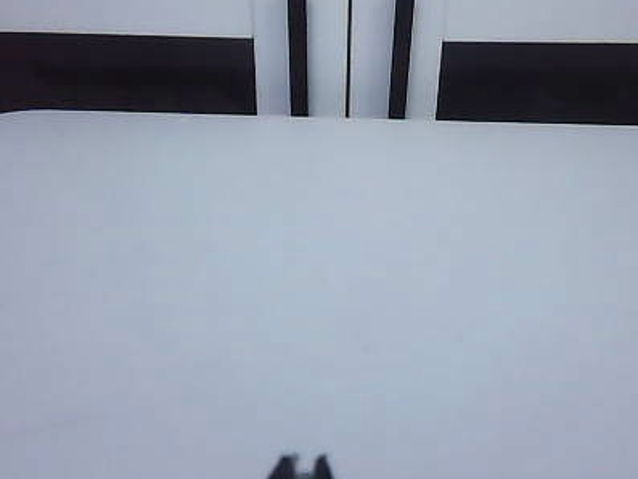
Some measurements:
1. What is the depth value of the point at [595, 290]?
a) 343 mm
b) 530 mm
a
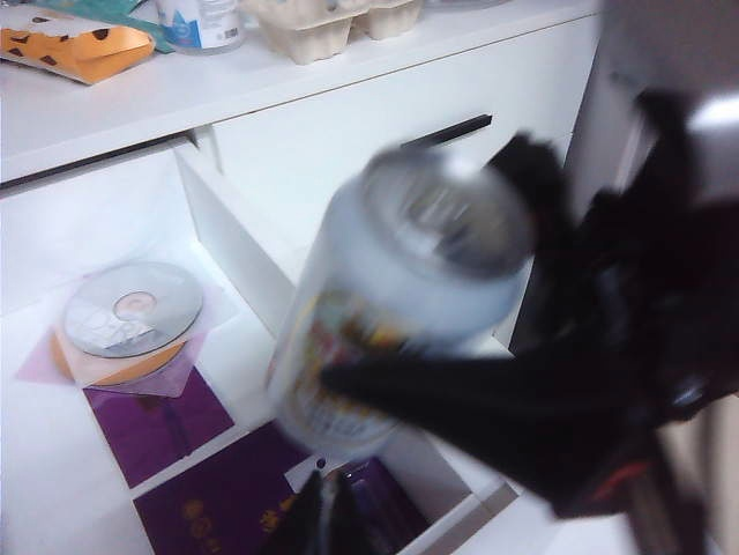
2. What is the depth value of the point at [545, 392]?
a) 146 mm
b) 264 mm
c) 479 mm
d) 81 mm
a
